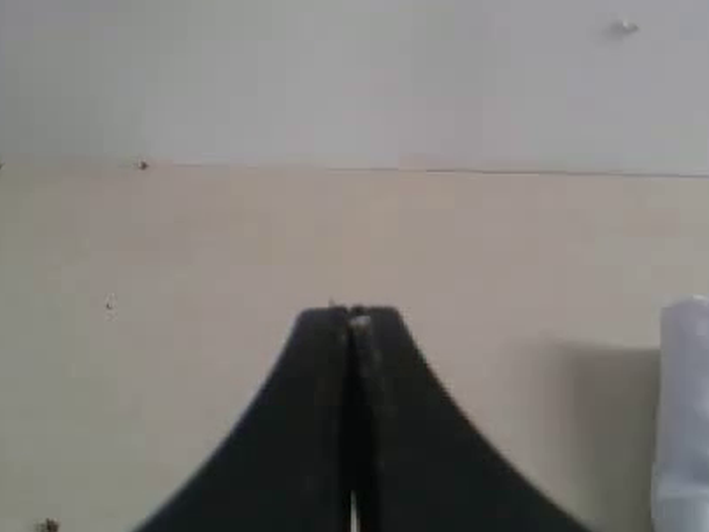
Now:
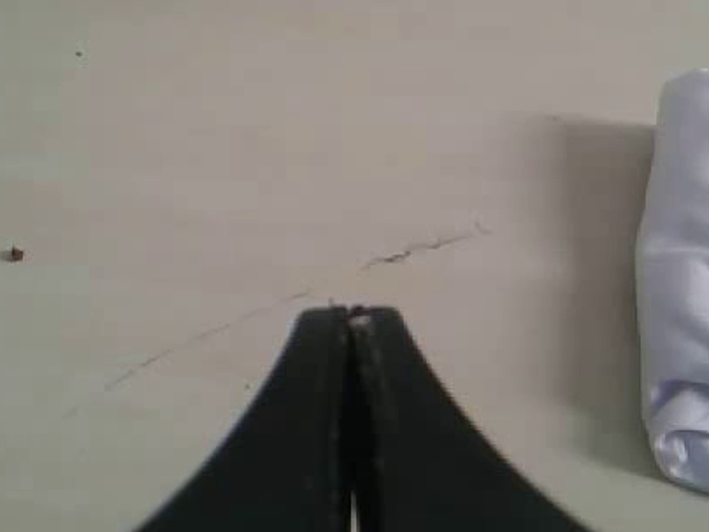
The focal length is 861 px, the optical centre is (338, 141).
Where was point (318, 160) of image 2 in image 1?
hidden
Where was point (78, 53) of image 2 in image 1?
[107, 303]
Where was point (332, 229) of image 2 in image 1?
hidden
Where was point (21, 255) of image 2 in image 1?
[56, 528]
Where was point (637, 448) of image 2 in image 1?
out of view
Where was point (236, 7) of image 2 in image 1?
[253, 245]
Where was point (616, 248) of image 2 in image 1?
[634, 485]
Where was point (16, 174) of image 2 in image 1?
[49, 438]
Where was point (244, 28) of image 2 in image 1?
[262, 266]
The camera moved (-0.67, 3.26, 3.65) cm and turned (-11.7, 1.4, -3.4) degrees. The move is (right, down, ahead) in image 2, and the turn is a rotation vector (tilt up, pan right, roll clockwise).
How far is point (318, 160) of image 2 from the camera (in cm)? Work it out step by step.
Match in image 1: hidden, so can't triangulate
Depth by eye ≈ 43.4 cm
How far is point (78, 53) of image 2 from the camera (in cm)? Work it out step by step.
Match in image 1: (107, 303)
Lens distortion: small
Corrected for the turn = (107, 303) rotated by (11.7, -1.4, 3.4) degrees = (84, 111)
Shift in y = 111 − 53 = 58 px
Pixels from centre = 111 − 141 = -30 px
Depth = (focal length × move down − pixels from centre × move ahead) ÷ shift = (861 × 3.26 − (-30) × 3.65) ÷ 58 = (2806.86 − (-109.5)) ÷ 58 = 2916.36 ÷ 58 = 50.3 cm
